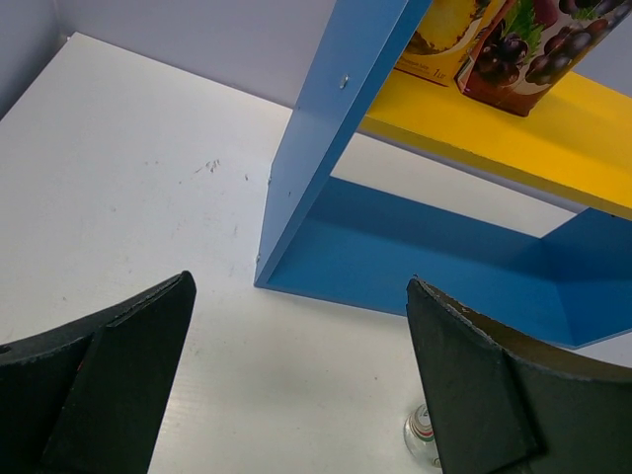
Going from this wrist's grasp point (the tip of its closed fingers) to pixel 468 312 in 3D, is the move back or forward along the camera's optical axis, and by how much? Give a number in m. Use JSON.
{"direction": "back", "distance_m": 0.042}

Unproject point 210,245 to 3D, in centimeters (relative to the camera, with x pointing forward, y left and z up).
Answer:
(47.0, 12.6, -0.7)

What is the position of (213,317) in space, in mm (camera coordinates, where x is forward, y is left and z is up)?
(426, 111, -86)

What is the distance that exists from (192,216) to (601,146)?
0.442 m

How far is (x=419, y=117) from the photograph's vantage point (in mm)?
274

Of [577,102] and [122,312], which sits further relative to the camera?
[577,102]

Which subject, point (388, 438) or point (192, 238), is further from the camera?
point (192, 238)

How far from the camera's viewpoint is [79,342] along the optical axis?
8.1cm

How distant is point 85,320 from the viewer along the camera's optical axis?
9.7 cm

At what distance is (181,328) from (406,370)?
397 millimetres

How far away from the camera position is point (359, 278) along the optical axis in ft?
1.665

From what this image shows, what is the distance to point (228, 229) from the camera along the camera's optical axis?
19.30 inches

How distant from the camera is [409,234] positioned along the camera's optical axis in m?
0.582

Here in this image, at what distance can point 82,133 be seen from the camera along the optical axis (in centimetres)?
48.8

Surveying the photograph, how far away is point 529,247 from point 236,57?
58.2 cm

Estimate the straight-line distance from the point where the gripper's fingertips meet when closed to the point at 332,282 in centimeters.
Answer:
34.3

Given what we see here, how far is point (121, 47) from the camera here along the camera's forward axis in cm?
59.7

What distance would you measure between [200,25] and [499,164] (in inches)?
19.08

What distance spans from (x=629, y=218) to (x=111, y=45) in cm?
69.4

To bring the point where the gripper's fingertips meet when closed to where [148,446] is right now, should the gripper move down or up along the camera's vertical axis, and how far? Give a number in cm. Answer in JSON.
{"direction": "down", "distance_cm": 4.3}

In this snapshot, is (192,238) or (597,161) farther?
(192,238)

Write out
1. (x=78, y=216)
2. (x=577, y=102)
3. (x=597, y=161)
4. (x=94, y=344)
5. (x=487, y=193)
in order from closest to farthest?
(x=94, y=344)
(x=597, y=161)
(x=577, y=102)
(x=78, y=216)
(x=487, y=193)

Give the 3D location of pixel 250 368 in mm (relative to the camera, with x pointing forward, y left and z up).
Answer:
(412, 69, -138)

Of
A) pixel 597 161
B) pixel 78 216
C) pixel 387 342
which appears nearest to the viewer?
pixel 597 161

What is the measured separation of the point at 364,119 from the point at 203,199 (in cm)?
30.2

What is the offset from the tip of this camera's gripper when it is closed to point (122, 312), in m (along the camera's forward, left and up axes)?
(-0.047, 0.045, -0.002)

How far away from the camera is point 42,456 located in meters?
0.072
